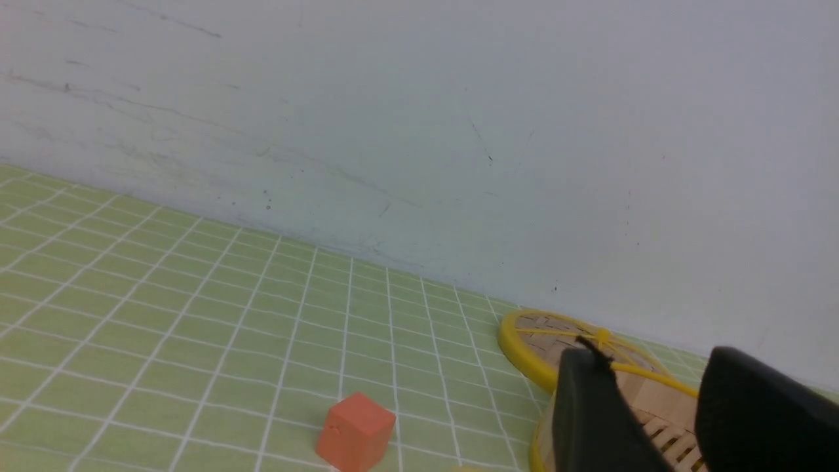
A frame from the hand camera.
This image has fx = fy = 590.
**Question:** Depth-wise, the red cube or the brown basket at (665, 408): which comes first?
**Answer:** the red cube

